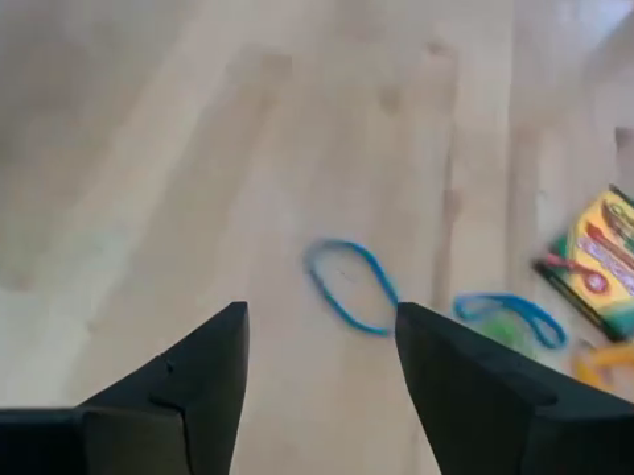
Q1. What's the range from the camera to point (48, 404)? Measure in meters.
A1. Looks like 0.206 meters.

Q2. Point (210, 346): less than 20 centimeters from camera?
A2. yes

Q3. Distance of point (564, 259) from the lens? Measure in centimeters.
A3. 29.8 centimeters.

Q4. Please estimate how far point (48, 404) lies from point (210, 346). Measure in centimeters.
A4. It comes to 18.6 centimeters.

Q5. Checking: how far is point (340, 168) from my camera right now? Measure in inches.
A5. 12.2 inches from the camera.

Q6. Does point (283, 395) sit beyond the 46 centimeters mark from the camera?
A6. no

